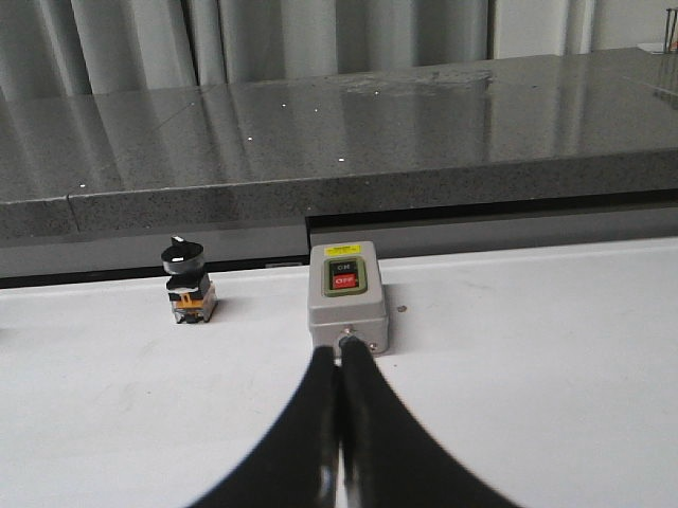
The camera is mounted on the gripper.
Input: Relative to the point at x=409, y=364, how far back does the point at x=129, y=215 sit? Tell me briefly.
Output: Around 12.0 centimetres deeper.
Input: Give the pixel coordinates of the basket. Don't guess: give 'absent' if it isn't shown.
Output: absent
Input: Please report the distance between the lens and the grey box. Answer in a sentence. Don't guess: give 'absent' if it isn't shown.
Output: The grey box sits about 38.6 centimetres away.
Input: how far away is the point at x=582, y=176 from the camera in this shot
Tell me briefly.
Output: 48.5 centimetres from the camera.
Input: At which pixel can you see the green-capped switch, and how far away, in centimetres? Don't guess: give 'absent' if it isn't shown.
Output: absent
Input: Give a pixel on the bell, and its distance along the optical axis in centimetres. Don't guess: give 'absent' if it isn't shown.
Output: absent
